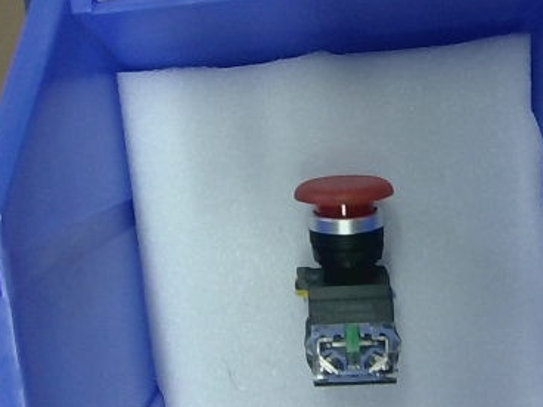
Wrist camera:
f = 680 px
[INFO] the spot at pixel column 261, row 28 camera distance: 10.4 inches.
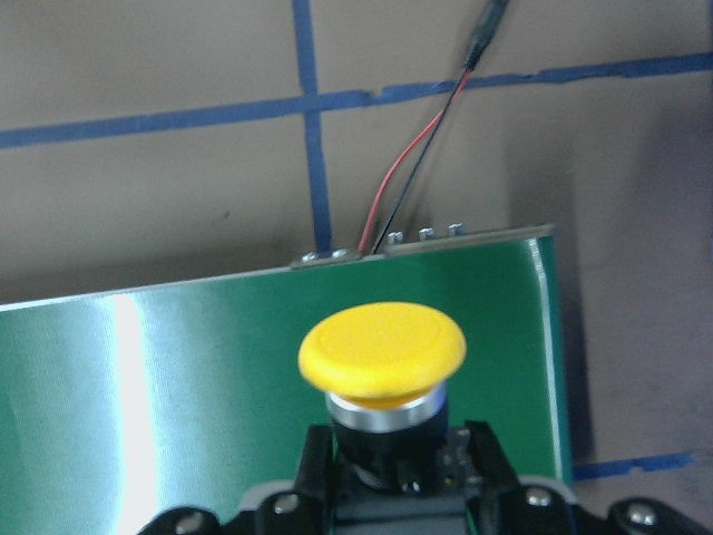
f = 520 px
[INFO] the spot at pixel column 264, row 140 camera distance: 11.8 inches.
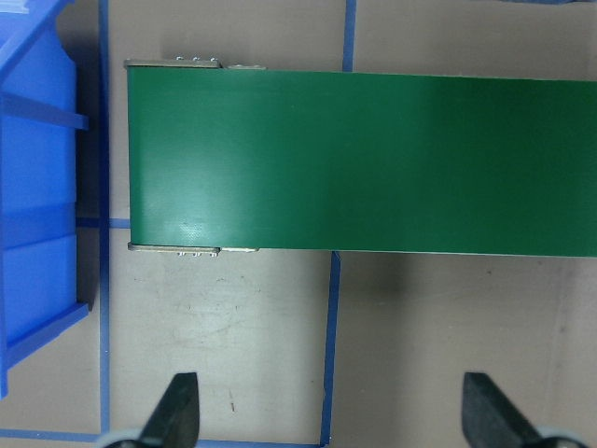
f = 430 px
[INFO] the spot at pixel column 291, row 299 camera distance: 17.9 inches.
